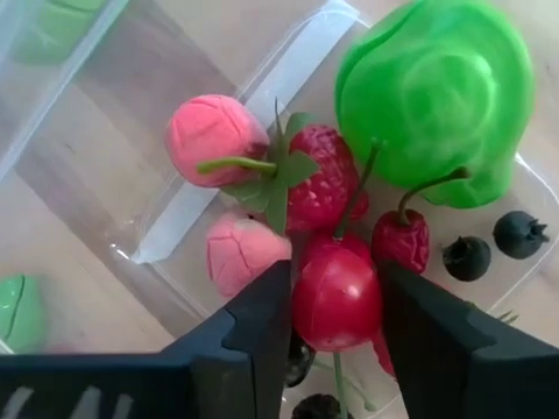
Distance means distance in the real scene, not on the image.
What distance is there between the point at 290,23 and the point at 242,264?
0.083m

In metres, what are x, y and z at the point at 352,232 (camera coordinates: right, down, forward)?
(0.024, 0.007, 0.124)

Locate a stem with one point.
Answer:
[404,207]

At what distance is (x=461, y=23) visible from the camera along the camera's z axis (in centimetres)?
7.9

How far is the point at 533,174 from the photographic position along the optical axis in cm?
12.0

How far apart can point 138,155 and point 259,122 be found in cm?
5.1

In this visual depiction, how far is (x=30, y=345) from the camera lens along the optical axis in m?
0.151

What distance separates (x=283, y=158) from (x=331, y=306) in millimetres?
41

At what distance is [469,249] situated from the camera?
0.115 m

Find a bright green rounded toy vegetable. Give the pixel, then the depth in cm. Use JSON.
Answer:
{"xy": [434, 99], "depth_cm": 7.7}

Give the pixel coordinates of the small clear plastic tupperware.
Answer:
[308,42]

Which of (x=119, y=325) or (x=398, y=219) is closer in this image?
(x=398, y=219)

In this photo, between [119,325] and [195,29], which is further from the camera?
[119,325]

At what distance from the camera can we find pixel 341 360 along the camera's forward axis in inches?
5.42

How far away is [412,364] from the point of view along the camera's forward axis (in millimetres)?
77

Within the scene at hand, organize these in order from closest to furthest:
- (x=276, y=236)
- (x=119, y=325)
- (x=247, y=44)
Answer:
(x=276, y=236), (x=247, y=44), (x=119, y=325)

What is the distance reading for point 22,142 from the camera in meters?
0.149

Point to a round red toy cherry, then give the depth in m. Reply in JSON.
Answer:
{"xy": [335, 296], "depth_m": 0.092}

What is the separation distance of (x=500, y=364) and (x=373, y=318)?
47 millimetres

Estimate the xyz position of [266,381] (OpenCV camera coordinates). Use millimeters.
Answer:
(-2, 32, 69)

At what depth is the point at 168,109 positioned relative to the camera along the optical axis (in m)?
0.138
